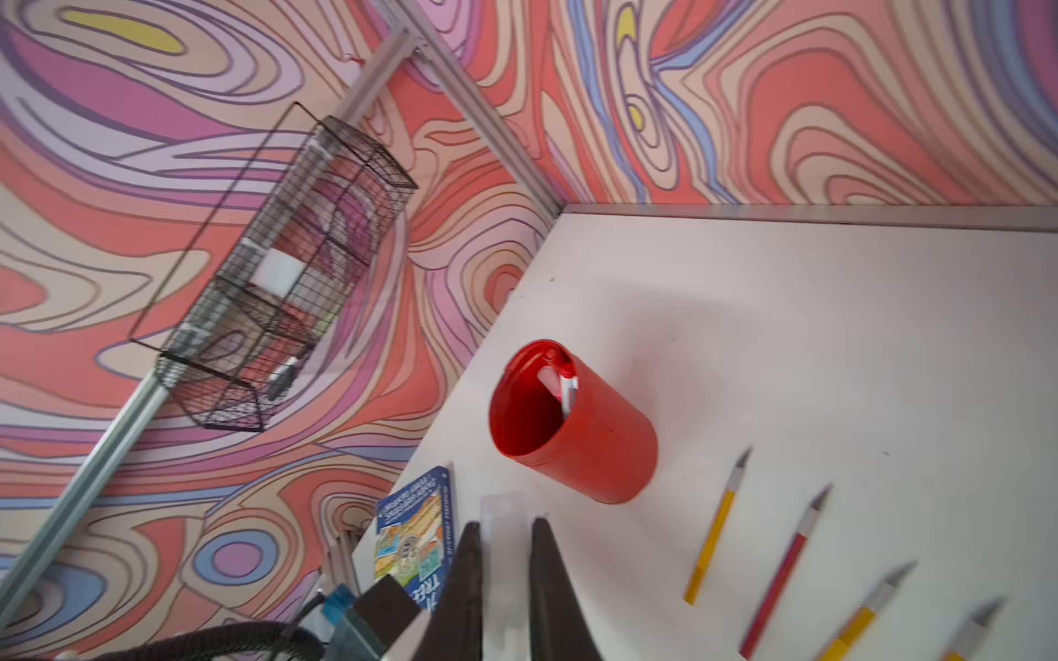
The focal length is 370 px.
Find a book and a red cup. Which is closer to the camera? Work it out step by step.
Book: pixel (416, 535), depth ≈ 52.8 cm
Red cup: pixel (593, 450), depth ≈ 31.5 cm
Comparison: 31.5 < 52.8
Answer: red cup
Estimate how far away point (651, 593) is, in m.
0.333
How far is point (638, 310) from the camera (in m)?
0.493
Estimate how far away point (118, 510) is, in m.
0.515
